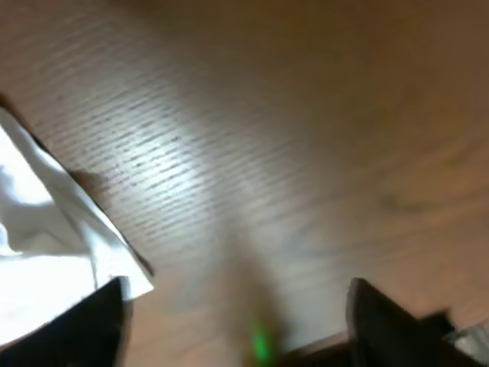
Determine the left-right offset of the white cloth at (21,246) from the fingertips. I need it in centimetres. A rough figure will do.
10 cm to the left

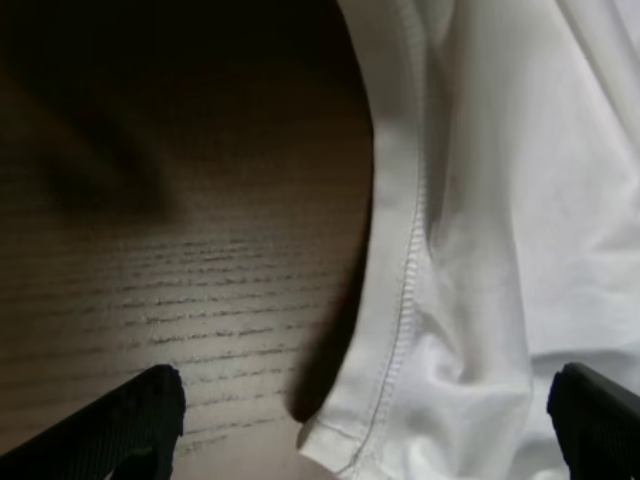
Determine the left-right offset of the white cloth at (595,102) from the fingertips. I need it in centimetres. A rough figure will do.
9 cm to the right

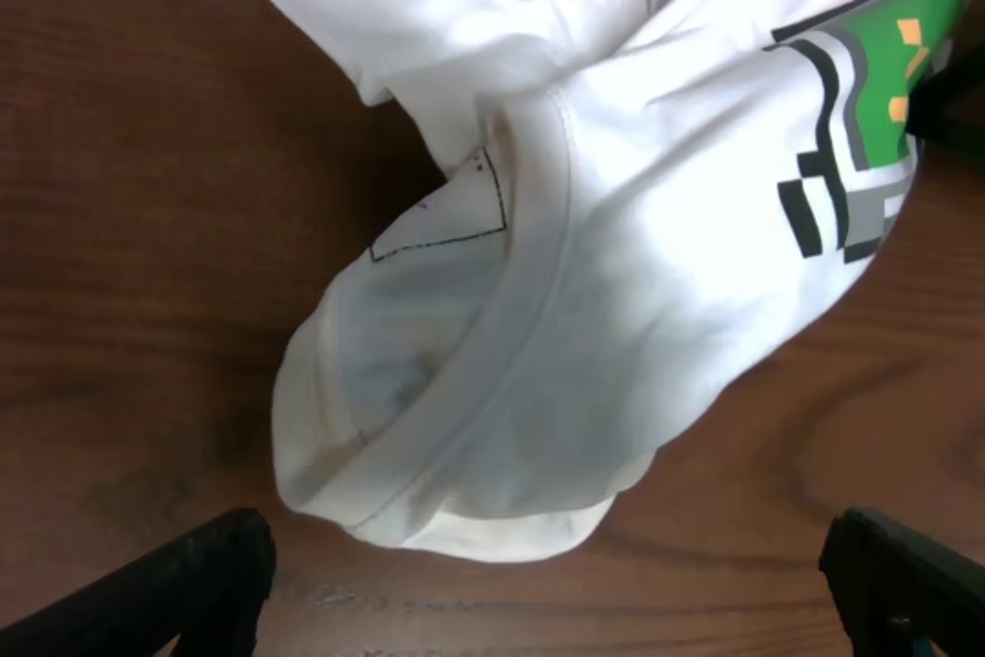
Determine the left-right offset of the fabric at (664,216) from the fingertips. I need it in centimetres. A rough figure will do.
3 cm to the right

